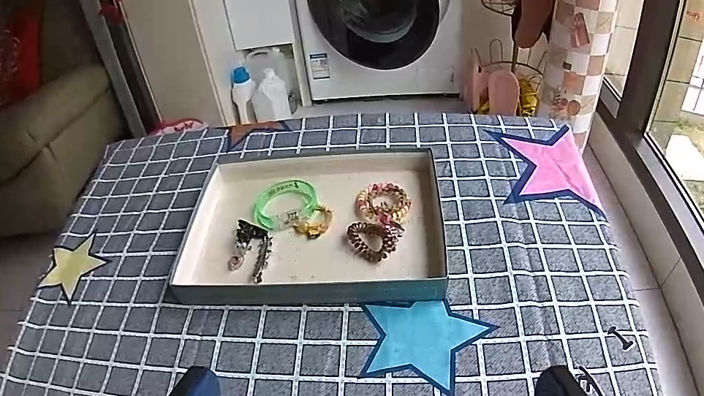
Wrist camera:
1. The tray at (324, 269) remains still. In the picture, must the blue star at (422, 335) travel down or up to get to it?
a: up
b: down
a
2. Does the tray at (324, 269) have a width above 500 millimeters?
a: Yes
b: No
b
